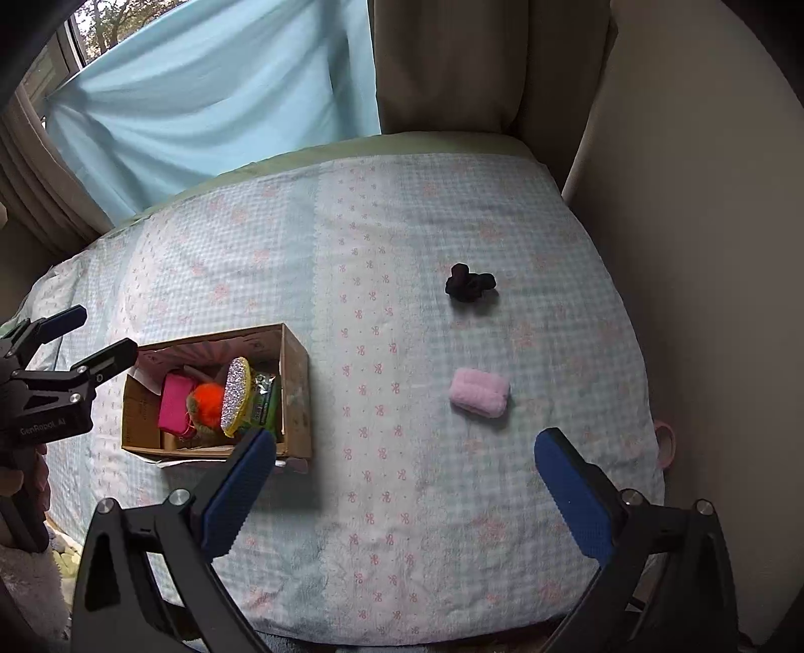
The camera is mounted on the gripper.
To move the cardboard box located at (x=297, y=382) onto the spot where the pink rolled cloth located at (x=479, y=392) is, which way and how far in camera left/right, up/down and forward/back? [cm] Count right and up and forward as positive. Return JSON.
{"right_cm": 23.3, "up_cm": -1.2, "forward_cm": 0.3}
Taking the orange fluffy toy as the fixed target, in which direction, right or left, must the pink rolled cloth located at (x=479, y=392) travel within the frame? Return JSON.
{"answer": "left"}
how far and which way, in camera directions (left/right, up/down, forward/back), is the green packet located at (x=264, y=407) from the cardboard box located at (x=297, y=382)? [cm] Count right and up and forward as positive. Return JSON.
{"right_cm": -5.4, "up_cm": -3.8, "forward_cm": 0.8}
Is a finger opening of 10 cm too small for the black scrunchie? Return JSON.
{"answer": false}
